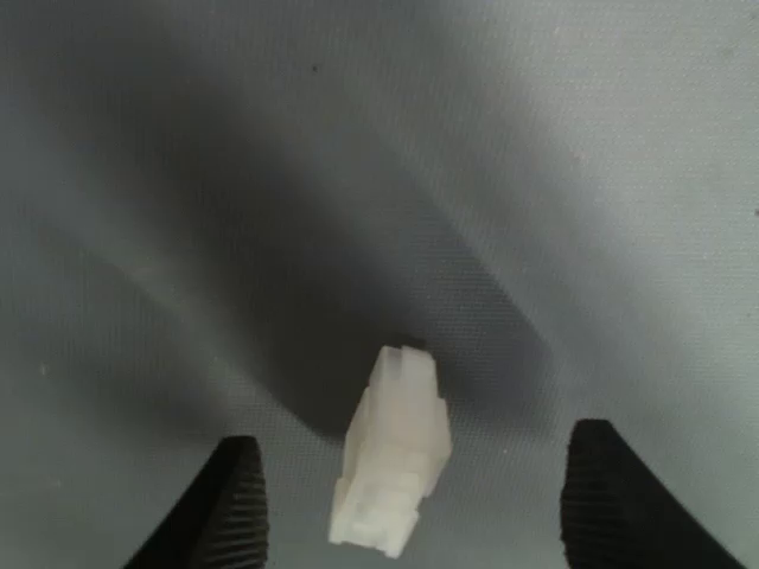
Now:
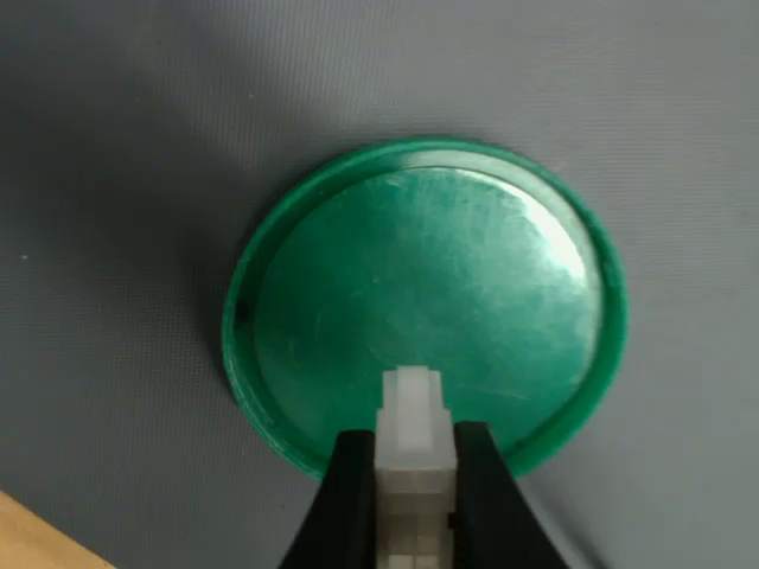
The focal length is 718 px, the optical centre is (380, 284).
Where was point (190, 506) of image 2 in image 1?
out of view
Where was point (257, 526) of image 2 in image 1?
out of view
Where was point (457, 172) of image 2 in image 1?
out of view
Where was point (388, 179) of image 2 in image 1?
out of view
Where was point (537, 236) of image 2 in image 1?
out of view
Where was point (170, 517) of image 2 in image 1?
out of view
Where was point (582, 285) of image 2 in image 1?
out of view
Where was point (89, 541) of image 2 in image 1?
out of view
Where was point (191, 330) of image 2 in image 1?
out of view
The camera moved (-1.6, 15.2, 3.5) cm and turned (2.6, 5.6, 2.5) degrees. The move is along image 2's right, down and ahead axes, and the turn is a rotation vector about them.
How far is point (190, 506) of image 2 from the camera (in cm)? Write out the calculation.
In image 1: out of view, so can't triangulate
Depth by eye ≈ 17.6 cm
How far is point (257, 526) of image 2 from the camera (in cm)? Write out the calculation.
In image 1: out of view, so can't triangulate
Depth by eye ≈ 18.0 cm
